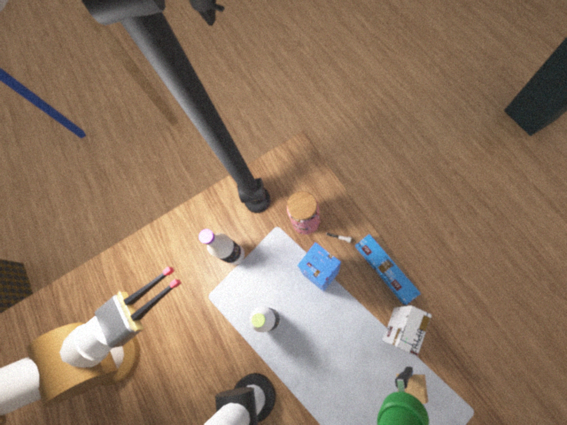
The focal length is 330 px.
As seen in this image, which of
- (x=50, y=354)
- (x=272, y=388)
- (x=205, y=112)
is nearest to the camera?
(x=205, y=112)

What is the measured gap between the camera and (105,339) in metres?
0.624

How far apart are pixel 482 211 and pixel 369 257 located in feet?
3.112

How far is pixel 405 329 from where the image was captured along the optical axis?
657 mm

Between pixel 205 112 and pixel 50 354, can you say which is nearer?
pixel 205 112

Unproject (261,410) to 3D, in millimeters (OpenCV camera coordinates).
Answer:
(-52, 470, 781)

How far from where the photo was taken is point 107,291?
3.138 ft

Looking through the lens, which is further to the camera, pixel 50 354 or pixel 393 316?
pixel 393 316

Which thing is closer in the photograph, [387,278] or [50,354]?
[50,354]

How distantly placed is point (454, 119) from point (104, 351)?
1.739 meters

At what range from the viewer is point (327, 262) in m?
0.711

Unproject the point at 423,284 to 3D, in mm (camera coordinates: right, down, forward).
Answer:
(611, 316, 1442)

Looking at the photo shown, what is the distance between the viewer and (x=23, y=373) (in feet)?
1.998

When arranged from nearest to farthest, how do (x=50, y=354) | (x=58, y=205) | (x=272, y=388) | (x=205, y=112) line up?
(x=205, y=112)
(x=50, y=354)
(x=272, y=388)
(x=58, y=205)

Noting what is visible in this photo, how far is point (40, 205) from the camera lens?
5.971 ft

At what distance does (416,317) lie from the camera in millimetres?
661

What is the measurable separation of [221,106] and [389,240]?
1161 millimetres

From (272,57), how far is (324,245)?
1.424 m

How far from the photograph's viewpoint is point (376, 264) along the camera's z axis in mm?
849

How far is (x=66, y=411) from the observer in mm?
871

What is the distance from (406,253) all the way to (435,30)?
4.195ft

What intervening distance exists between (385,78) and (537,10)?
903mm

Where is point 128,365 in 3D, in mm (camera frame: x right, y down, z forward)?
(-400, 396, 852)
